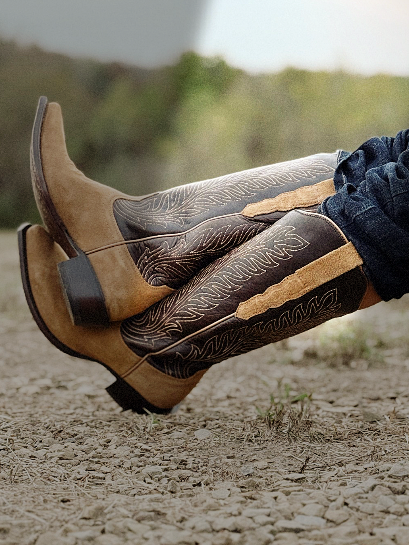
<question>At what distance from the camera does the dark brown leather upper located at [234, 283] appear in inches? Number only.</question>
<answer>43.4</answer>
<question>Judging from the image, how far is the brown leather boot located at [207, 308] from the boot sole located at [79, 263] in inches? Number only.</question>
<answer>6.7</answer>
<question>Depth of the brown leather boot located at [207, 308] from the viewer in inches? Number only.</question>
<answer>44.1</answer>
<question>Given 60 inches, is the boot sole located at [79, 263] nearer the camera than that?</question>
<answer>Yes</answer>
<question>Tell me if the pair of cowboy boots is beyond 100 inches from the camera.</question>
<answer>No</answer>
<question>How far does the camera sit from the surface at [171, 378] in inches? Number only.</question>
<answer>47.1</answer>
